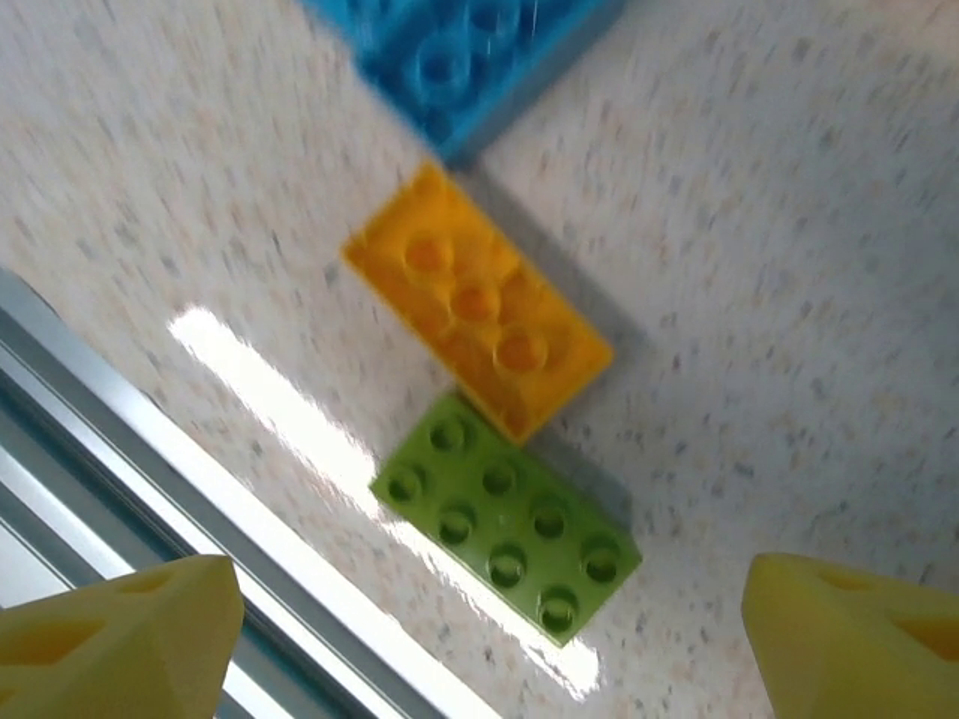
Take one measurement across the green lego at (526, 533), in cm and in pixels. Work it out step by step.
Real size ≈ 6.3 cm
Endpoints: (408, 435), (608, 600)
Size in pixels = √((608 − 408)² + (600 − 435)²) = 259 px
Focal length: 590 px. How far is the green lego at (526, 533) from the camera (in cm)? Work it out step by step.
Depth = focal length × real size / size in pixels = 590 × 6.3 / 259 = 14.4 cm
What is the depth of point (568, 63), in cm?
15.4
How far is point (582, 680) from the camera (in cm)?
16.2
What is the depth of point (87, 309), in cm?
17.0
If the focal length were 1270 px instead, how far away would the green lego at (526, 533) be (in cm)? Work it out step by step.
Depth = focal length × real size / size in pixels = 1270 × 6.3 / 259 = 30.9 cm
